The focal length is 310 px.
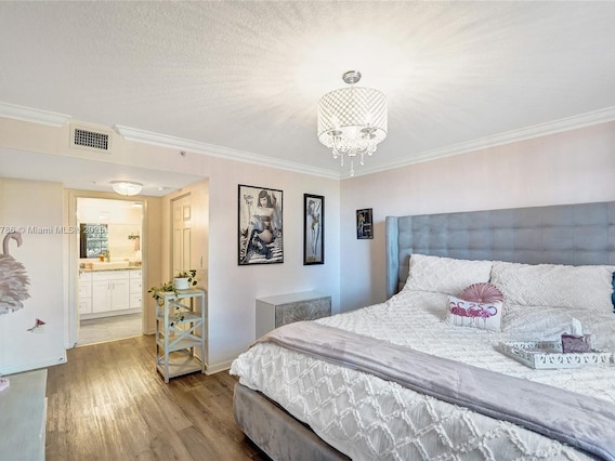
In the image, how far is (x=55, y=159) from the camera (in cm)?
258

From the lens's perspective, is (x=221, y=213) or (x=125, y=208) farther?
(x=125, y=208)

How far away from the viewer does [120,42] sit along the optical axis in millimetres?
1565

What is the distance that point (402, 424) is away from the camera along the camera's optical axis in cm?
126

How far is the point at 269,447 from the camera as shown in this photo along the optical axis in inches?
72.9

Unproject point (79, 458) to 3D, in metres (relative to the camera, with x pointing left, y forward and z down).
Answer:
(1.44, 1.97, 1.44)

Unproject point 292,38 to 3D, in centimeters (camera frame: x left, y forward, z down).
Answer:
(7, 152, -95)

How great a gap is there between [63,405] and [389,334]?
2.75 meters

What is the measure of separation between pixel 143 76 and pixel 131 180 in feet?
5.96

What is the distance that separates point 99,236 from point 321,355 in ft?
20.0

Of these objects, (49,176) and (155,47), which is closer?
(155,47)

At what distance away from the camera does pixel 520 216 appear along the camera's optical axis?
110 inches

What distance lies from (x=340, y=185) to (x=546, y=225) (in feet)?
8.54

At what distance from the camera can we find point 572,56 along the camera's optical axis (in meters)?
1.68

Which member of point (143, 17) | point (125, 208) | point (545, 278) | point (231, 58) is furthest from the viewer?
point (125, 208)

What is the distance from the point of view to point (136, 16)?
1.39 metres

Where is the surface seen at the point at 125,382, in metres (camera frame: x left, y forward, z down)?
(1.78, 3.03, 1.48)

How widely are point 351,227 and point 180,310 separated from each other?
249cm

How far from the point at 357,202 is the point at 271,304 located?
189 cm

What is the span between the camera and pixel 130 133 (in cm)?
276

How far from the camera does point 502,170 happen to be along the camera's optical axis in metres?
2.98

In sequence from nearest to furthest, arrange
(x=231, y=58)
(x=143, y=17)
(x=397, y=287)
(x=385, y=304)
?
(x=143, y=17) < (x=231, y=58) < (x=385, y=304) < (x=397, y=287)
